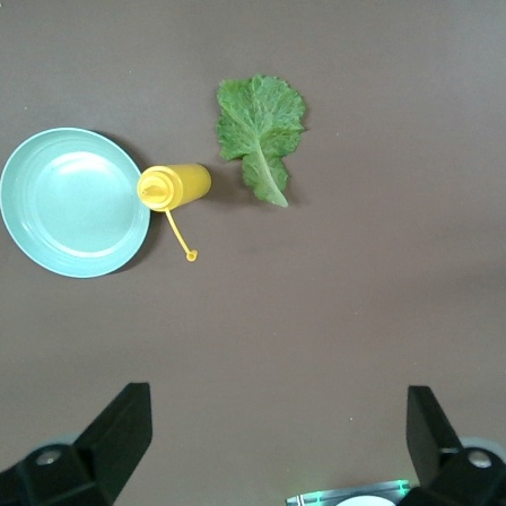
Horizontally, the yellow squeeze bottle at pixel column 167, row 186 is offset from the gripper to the left.
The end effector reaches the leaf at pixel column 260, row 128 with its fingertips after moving 5.1 centimeters left, 15.1 centimeters up and 41.3 centimeters forward.
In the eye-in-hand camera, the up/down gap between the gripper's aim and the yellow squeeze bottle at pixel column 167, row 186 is 7.7 centimeters up.
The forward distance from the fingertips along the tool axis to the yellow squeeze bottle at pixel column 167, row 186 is 28.9 centimeters.
